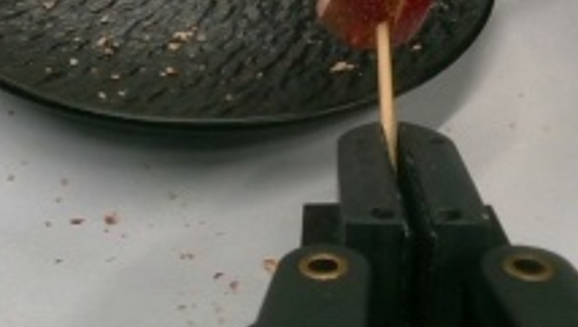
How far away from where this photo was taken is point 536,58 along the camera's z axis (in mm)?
218

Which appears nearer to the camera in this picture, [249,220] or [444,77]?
[249,220]

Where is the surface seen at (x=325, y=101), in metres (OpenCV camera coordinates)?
(0.011, -0.018, 0.165)

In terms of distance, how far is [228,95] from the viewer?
16.9cm

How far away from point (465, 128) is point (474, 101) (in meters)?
0.015

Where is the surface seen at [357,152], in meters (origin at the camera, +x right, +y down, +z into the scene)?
(0.012, -0.002, 0.096)

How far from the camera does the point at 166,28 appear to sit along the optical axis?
0.658 feet

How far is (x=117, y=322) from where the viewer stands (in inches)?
5.66

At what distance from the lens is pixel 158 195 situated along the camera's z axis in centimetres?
16.8

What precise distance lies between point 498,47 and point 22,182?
17.1 centimetres

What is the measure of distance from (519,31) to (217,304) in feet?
0.534

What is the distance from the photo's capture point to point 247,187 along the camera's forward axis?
17.1cm

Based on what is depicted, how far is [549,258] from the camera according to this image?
0.070 metres

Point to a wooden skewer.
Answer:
(384, 79)

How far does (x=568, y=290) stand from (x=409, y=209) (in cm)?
2.7

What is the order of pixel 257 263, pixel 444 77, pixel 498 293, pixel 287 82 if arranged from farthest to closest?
1. pixel 444 77
2. pixel 287 82
3. pixel 257 263
4. pixel 498 293

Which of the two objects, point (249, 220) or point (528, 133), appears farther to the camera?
point (528, 133)

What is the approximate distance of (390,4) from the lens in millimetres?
101
